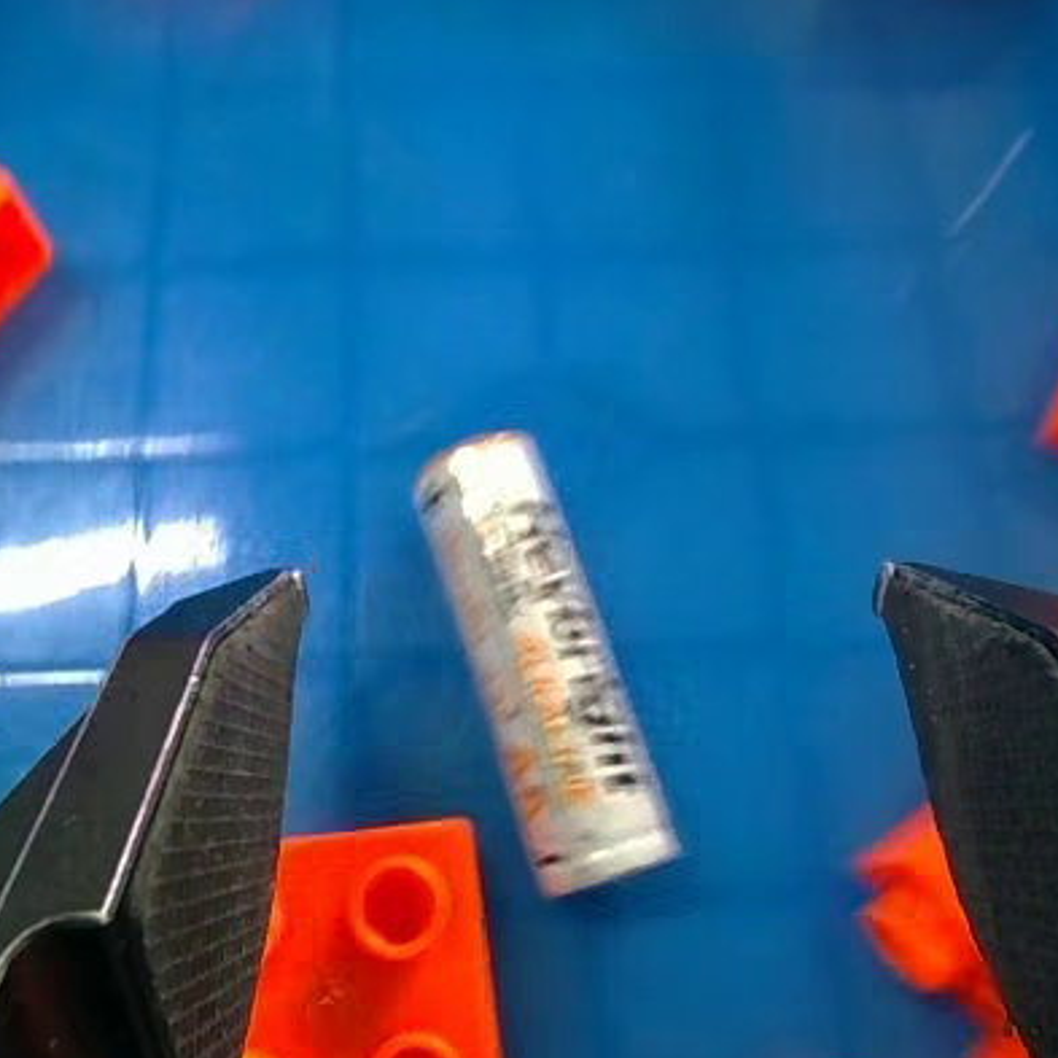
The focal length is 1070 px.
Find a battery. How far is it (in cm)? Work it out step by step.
Pixel: (577, 760)
Opposite edges: (469, 443), (614, 879)
Apparent size = √((614 - 469)² + (879 - 443)²) = 459 px
Real size ≈ 5.0 cm
Depth = focal length · real size / apparent size = 1070 · 5.0 / 459 = 11.7 cm
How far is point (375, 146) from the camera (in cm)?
15.4
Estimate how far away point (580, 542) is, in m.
0.134
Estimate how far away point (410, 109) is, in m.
0.156
